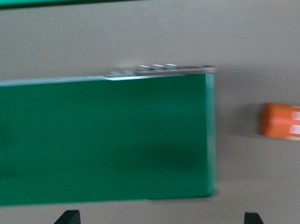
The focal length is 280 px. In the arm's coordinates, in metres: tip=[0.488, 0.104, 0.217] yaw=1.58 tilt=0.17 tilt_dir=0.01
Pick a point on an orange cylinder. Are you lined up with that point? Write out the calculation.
Orange cylinder: pixel (298, 122)
Going straight down, the gripper lands at: (172, 134)
Offset right in the picture ~ 0.156 m
Offset up in the picture ~ 0.002 m
Picture right, in the arm's axes = (cos(yaw), sin(yaw)) = (cos(1.58), sin(1.58)) = (-0.009, 1.000)
Picture up, in the arm's axes = (-sin(yaw), cos(yaw)) = (-1.000, -0.009)
Move = offset right * picture right + offset up * picture up = 0.156 * (-0.009, 1.000) + 0.002 * (-1.000, -0.009) = (-0.003, 0.156) m
Target = tip + move = (0.488, 0.104) + (-0.003, 0.156) = (0.485, 0.260) m
Distance to move = sqrt((-0.003)**2 + 0.156**2) = 0.156 m
Lined up (within 0.02 m)? 0.156 >= 0.02, so no
